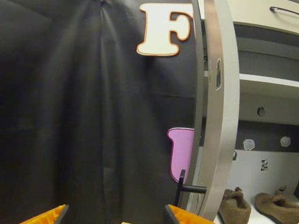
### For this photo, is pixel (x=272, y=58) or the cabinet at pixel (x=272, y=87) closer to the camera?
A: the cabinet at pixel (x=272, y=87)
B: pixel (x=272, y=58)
A

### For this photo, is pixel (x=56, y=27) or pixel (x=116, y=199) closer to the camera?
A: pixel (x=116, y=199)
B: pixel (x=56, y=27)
B

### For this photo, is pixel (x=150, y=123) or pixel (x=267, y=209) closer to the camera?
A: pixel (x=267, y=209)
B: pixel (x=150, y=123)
A

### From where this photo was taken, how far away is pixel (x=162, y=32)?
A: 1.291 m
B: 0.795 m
B

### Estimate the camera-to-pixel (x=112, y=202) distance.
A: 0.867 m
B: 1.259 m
A

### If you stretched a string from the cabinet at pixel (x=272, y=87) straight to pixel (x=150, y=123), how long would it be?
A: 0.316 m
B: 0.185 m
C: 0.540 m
C

